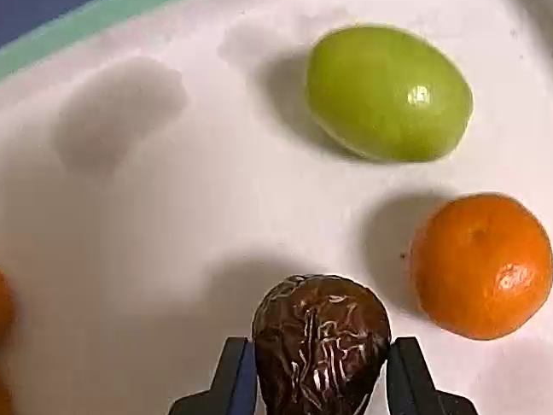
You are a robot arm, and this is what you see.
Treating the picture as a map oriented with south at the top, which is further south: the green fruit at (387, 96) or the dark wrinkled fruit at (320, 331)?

The green fruit.

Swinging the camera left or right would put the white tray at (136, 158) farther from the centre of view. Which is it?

Right.

